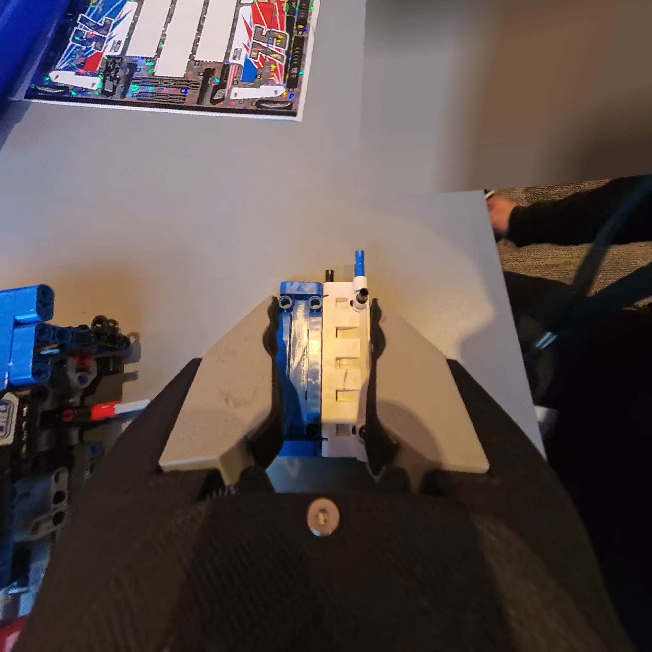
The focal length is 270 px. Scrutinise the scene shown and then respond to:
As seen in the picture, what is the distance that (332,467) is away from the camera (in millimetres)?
136

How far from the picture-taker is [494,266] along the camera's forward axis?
0.160m

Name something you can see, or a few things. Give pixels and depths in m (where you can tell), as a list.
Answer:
- partly built lego model (53, 370)
- sticker sheet (183, 53): 0.200 m
- grey table (211, 218): 0.169 m

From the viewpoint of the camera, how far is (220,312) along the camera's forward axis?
0.507 feet

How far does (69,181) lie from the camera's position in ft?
0.573

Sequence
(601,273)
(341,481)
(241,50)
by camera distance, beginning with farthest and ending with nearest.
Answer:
(601,273) > (241,50) > (341,481)

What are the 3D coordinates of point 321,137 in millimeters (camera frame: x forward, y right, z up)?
(183, -3, 126)

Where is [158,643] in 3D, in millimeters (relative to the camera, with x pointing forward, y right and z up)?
(37, -23, -43)

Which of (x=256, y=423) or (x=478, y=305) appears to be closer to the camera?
(x=256, y=423)

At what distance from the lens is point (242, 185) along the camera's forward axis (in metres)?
0.174

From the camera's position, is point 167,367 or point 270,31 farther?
point 270,31

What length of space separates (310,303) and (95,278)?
0.419 ft

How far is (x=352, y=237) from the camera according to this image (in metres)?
0.165

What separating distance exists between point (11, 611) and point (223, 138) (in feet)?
0.833

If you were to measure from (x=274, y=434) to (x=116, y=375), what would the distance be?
0.123 meters

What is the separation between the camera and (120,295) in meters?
0.157

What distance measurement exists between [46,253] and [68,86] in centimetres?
13.0

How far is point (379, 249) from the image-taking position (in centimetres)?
16.3
